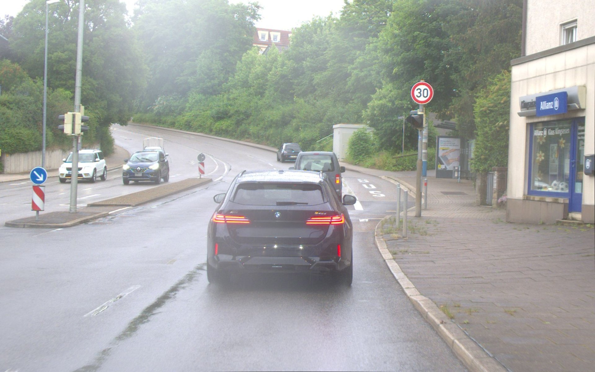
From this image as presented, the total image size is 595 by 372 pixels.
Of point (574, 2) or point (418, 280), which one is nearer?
point (418, 280)

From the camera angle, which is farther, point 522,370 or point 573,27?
point 573,27

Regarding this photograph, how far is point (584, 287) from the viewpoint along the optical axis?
505 inches

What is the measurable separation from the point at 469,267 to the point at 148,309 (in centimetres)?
541

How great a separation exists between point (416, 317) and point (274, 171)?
107 inches

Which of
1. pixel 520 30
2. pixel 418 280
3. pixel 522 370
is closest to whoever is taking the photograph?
pixel 522 370

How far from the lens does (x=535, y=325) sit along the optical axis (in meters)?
9.56

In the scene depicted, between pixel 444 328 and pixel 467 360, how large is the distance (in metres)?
1.59

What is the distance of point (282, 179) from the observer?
12.6 m

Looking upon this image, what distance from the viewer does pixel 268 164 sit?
41.4 feet

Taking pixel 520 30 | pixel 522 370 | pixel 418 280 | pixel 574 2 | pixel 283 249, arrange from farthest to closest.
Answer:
pixel 520 30 > pixel 574 2 > pixel 418 280 > pixel 283 249 > pixel 522 370

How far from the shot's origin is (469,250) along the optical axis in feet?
59.4

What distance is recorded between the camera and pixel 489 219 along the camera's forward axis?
84.7 ft

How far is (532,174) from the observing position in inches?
978

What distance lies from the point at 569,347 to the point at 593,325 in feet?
3.99

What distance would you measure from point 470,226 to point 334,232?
11463mm

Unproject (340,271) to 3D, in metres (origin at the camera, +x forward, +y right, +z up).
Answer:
(12.58, 0.53, -1.05)

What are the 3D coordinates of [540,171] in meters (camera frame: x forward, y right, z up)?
(24.62, 5.68, 0.25)

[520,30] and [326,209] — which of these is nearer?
[326,209]

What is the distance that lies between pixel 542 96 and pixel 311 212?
12806 mm

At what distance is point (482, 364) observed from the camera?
7.75 meters

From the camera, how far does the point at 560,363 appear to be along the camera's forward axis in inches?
301

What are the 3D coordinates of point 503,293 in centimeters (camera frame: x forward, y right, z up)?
(1254, 245, -130)
